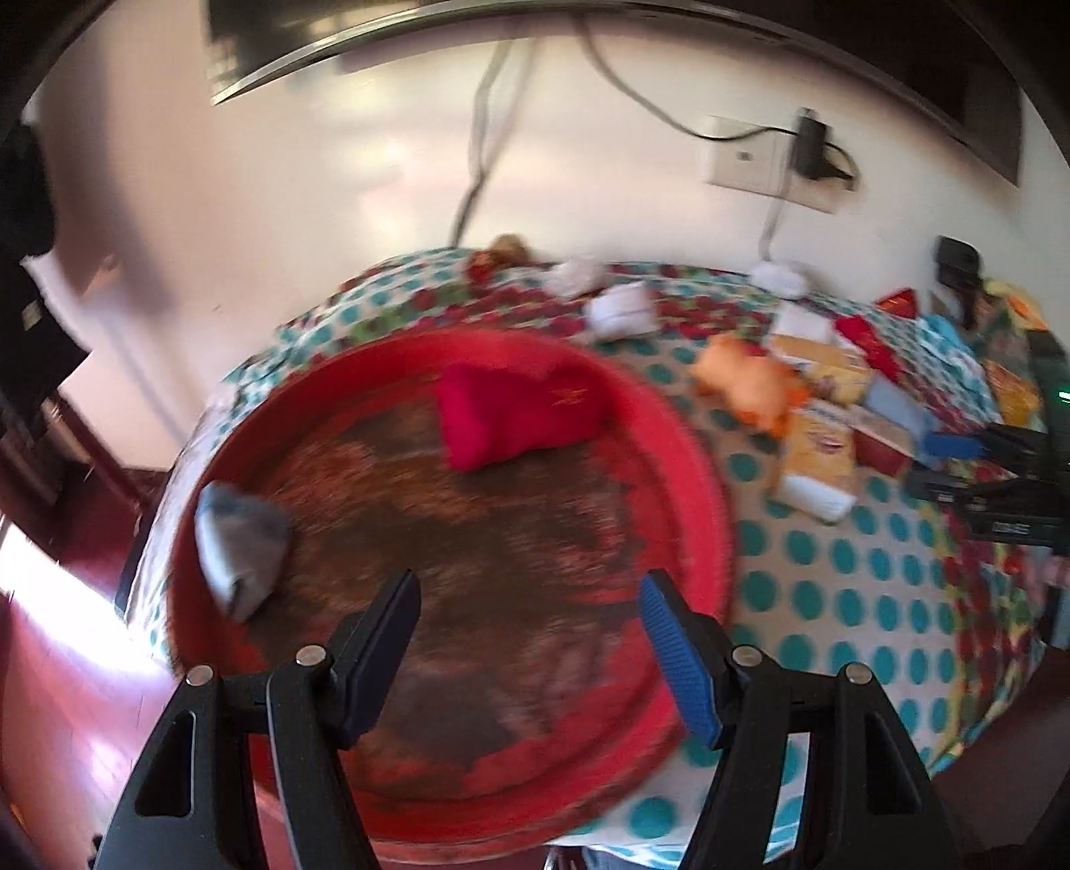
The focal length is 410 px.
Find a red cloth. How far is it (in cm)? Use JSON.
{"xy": [499, 415], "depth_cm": 22.8}
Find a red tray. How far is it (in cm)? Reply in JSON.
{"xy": [529, 705], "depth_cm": 16.6}
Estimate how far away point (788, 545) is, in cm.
20.8
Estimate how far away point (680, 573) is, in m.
0.203
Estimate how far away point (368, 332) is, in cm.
37.0
